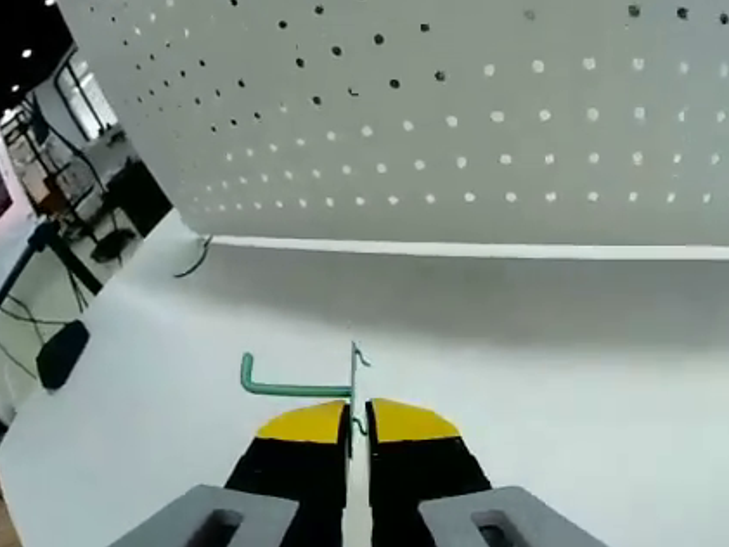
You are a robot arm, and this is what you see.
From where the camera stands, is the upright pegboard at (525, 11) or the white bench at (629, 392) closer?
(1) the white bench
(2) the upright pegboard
(2) the upright pegboard
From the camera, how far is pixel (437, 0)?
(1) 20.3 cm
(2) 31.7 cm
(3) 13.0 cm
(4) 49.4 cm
(3) 13.0 cm
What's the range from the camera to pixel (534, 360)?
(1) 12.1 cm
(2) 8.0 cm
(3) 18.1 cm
(3) 18.1 cm
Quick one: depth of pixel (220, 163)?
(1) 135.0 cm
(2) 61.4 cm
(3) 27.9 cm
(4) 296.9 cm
(3) 27.9 cm
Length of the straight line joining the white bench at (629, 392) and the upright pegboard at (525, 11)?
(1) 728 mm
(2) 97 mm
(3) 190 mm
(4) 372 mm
(3) 190 mm
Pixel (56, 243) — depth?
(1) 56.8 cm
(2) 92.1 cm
(1) 56.8 cm
